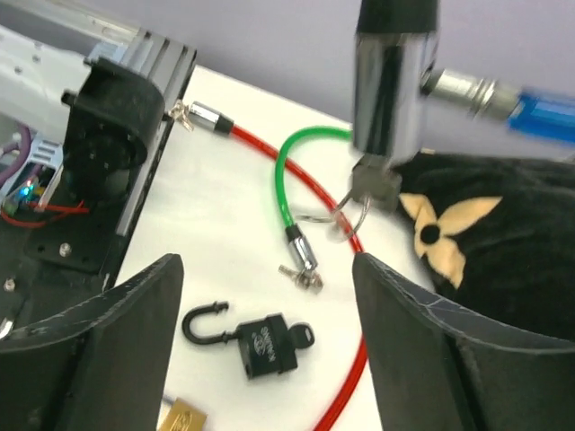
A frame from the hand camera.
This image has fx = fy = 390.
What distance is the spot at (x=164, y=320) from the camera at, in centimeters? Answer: 12.2 cm.
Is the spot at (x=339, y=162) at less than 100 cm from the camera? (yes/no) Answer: Yes.
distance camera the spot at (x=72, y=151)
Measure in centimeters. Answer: 32.2 cm.
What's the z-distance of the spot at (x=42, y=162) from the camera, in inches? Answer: 16.0 in.
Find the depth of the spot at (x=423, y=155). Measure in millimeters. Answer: 560 mm.
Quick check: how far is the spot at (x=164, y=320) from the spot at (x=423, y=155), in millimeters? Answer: 509 mm.
